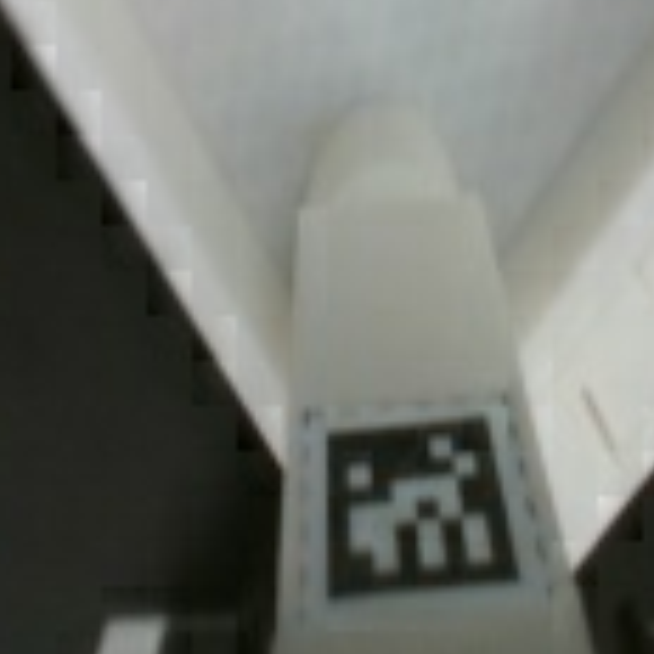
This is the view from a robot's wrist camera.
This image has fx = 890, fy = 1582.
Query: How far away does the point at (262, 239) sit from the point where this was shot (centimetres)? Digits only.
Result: 18.2
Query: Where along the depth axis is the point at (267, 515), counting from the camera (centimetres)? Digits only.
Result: 20.0
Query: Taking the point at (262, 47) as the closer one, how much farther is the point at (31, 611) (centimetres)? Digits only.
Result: 3.2
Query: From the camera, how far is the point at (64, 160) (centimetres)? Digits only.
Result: 18.2
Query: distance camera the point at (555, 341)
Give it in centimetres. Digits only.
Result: 15.9
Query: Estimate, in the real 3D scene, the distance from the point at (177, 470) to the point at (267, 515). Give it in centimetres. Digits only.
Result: 2.0
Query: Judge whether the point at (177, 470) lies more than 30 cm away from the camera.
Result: No
